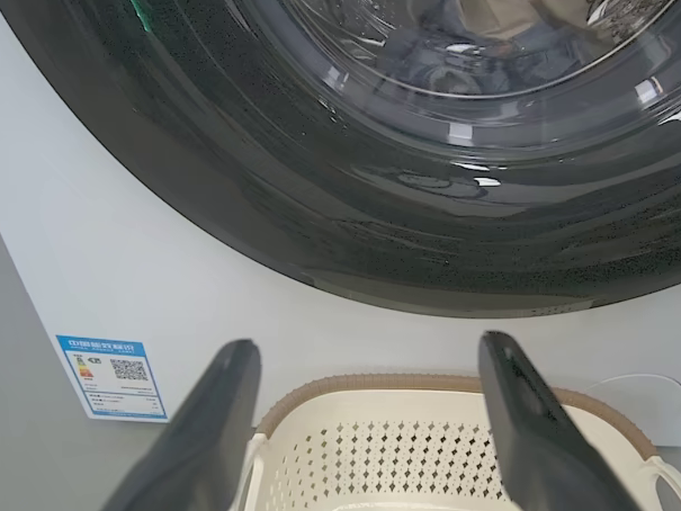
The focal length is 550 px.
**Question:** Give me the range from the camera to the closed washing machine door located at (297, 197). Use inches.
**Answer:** Estimated at 11.4 inches.

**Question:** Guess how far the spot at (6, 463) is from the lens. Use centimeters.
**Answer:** That's 49.2 centimeters.

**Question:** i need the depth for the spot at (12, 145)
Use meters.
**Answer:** Close to 0.319 meters.

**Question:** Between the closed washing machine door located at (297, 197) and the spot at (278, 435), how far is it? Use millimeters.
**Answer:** Just about 184 millimeters.

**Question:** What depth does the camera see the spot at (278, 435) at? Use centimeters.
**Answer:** 38.7 centimeters.

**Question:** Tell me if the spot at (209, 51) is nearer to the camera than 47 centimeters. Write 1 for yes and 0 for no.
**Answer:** 1

